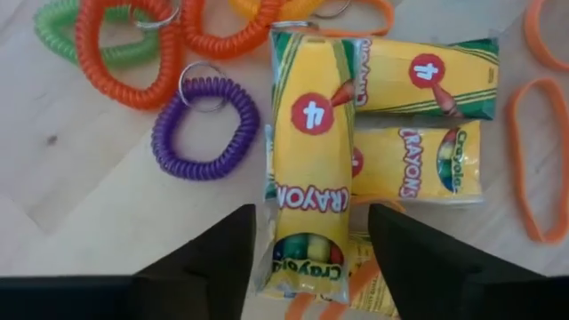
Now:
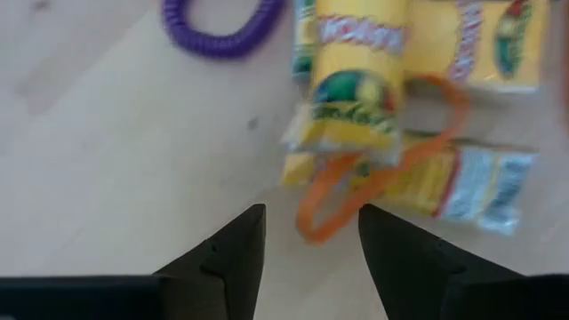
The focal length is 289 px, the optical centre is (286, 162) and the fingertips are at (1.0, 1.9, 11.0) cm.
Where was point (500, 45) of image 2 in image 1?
[444, 166]
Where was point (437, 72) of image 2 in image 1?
[391, 193]
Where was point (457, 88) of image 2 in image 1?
[410, 203]
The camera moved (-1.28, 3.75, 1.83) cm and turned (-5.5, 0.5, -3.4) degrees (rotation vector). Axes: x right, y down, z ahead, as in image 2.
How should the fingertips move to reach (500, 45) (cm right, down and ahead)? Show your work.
Match in image 1: (444, 166)
Lens distortion: small
Corrected for the turn = (444, 166) rotated by (5.5, -0.5, 3.4) degrees = (441, 148)
Disparity in y = 148 - 45 = 103 px
Pixels from centre = 148 - 162 = -14 px
Depth = (focal length * move down - pixels from centre * move ahead) / disparity = (289 * 3.75 - (-14) * 1.83) / 103 = (1083.75 - (-25.62)) / 103 = 1109.37 / 103 = 10.8 cm
Right of the camera = (x - centre x) * depth / focal length = (500 - 286) * 10.8 / 289 = 8.0 cm
Down from the camera = (y - centre y) * depth / focal length = (45 - 162) * 10.8 / 289 = -4.4 cm
From the fingertips = (right, down, depth) - fingertips = (8.0, -4.4, 10.8) - (1.0, 1.9, 11.0) = (7.0, -6.3, -0.2) cm
Is that point where the fingertips would close? no
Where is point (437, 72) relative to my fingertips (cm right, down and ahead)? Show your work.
Match in image 1: (391, 193)
Lens distortion: small
Corrected for the turn = (391, 193) rotated by (5.5, -0.5, 3.4) degrees = (386, 171)
Disparity in y = 171 - 72 = 99 px
Pixels from centre = 171 - 162 = 9 px
Depth = (focal length * move down - pixels from centre * move ahead) / disparity = (289 * 3.75 - 9 * 1.83) / 99 = (1083.75 - 16.47) / 99 = 1067.28 / 99 = 10.8 cm
Right of the camera = (x - centre x) * depth / focal length = (437 - 286) * 10.8 / 289 = 5.6 cm
Down from the camera = (y - centre y) * depth / focal length = (72 - 162) * 10.8 / 289 = -3.4 cm
From the fingertips = (right, down, depth) - fingertips = (5.6, -3.4, 10.8) - (1.0, 1.9, 11.0) = (4.6, -5.3, -0.2) cm
Is that point where the fingertips would close? no
